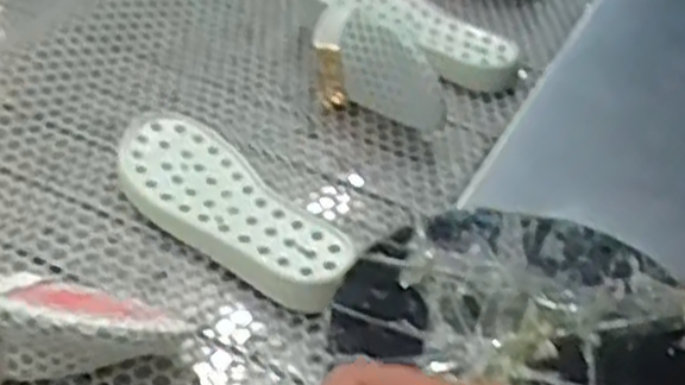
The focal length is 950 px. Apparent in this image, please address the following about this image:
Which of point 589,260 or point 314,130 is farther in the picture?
point 314,130

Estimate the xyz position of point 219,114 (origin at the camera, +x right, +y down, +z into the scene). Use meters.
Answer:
(-0.110, -0.070, 0.852)

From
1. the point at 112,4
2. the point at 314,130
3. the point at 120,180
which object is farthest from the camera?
the point at 112,4

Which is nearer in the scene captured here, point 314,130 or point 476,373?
point 476,373

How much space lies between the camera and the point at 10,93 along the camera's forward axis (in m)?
0.838

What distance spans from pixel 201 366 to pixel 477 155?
1.055ft

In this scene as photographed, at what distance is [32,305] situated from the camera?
584 mm

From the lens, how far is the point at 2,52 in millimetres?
881

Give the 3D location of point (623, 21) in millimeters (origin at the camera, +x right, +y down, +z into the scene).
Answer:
(346, -210, 1177)

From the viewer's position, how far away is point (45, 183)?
760 millimetres

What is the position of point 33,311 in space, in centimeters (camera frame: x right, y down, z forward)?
(-18.9, 7.3, 57.9)

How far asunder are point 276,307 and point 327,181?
0.503 ft

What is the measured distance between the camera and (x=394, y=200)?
78.6cm

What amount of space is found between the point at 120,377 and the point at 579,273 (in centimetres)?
30.8

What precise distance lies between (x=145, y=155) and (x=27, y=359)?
8.82 inches

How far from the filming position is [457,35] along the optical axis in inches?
37.55

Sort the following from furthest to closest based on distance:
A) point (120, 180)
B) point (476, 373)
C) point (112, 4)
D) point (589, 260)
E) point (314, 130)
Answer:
point (112, 4) > point (314, 130) > point (120, 180) > point (589, 260) > point (476, 373)

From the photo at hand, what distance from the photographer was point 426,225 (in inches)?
24.85

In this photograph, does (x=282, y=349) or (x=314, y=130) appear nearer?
(x=282, y=349)

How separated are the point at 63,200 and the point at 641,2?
2.534 feet

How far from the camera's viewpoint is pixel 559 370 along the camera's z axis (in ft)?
1.765

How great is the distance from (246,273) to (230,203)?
70 millimetres

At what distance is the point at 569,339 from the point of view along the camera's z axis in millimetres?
556
